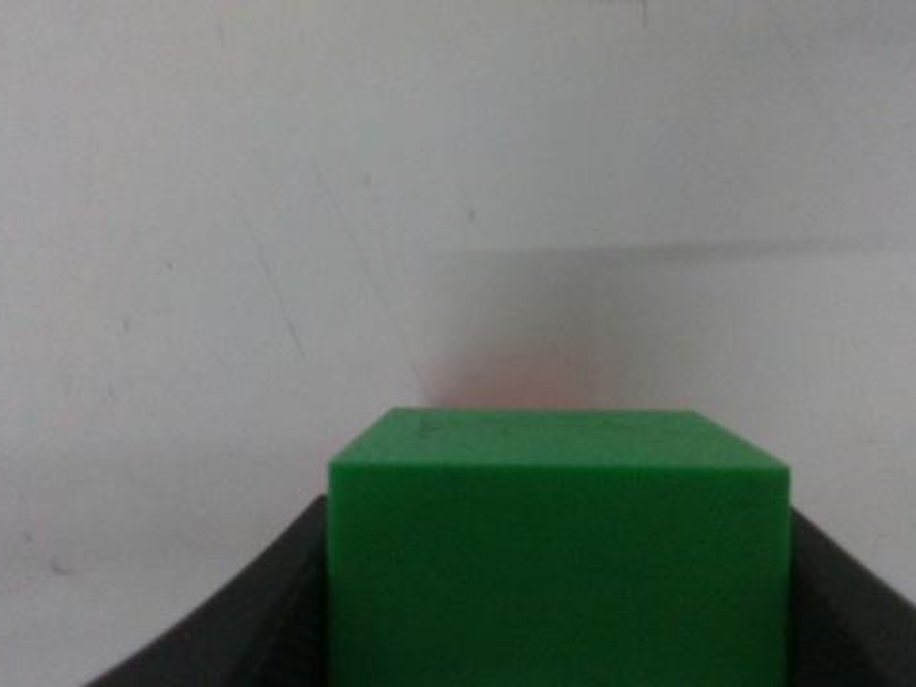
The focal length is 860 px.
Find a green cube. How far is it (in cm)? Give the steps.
Location: (558, 541)
Edges: (329, 547), (787, 547)
Size in pixels = 787 − 329 = 458 px
Real size ≈ 5.3 cm
Depth = focal length × real size / size in pixels = 860 × 5.3 / 458 = 10.0 cm
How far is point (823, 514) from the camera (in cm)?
22.4
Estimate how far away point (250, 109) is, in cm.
23.0
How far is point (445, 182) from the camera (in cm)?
22.9
